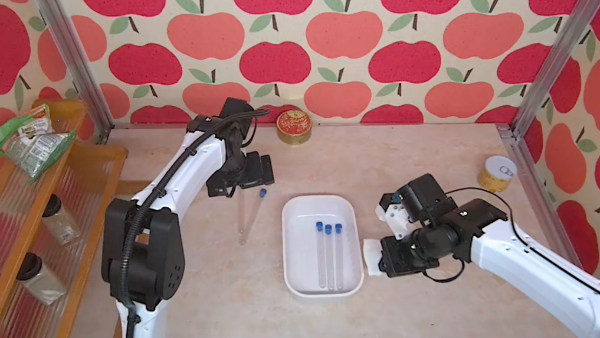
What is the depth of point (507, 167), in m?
1.059
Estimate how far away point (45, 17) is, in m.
0.968
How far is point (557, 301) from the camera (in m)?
0.490
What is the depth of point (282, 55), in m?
1.101
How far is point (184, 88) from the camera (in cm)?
117.4
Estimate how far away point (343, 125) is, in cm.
124.2
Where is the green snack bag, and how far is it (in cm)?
(30, 142), 74.1 cm
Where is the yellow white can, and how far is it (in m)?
(495, 175), 1.051 m
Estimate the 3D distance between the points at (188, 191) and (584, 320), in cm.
49.7
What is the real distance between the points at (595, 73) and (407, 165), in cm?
46.0
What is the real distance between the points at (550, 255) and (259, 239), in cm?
61.8
